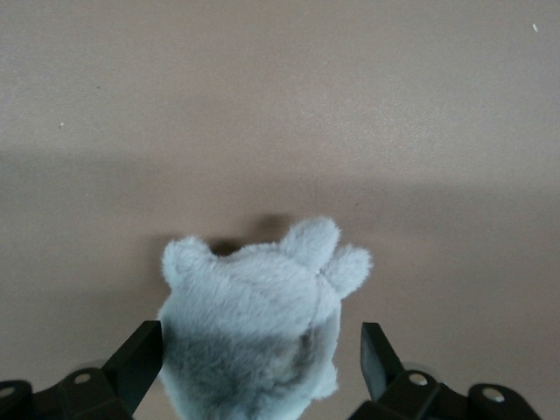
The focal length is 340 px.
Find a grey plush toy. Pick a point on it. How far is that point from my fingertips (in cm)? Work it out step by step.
Where the fingertips would meet: pixel (261, 341), depth: about 16.4 cm
Grey plush toy: pixel (255, 325), depth: about 13.5 cm
Forward = object depth - fingertip depth = 13.5 - 16.4 = -2.9 cm
Right of the fingertips: about -0.1 cm
Down from the fingertips: about -1.8 cm
Distance = sqrt(forward^2 + right^2 + down^2) = sqrt((-2.9)^2 + (-0.1)^2 + (-1.8)^2) = 3.4 cm
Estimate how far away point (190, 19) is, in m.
0.16
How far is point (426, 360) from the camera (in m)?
0.22
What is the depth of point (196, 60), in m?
0.17
